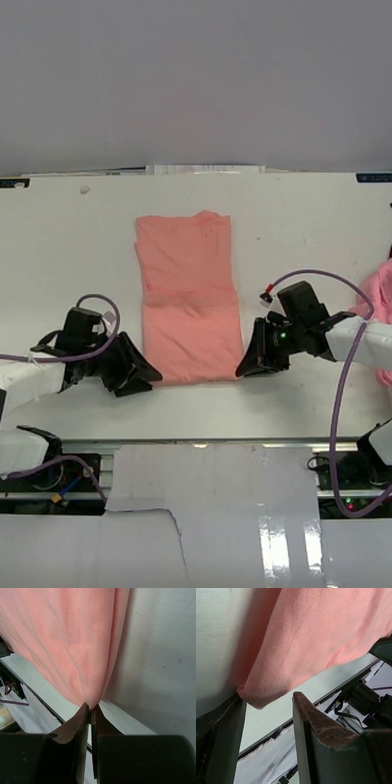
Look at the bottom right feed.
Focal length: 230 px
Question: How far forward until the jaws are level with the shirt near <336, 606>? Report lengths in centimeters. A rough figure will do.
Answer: roughly 3 cm

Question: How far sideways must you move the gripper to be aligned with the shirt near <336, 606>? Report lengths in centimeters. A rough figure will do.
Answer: 4 cm to the right

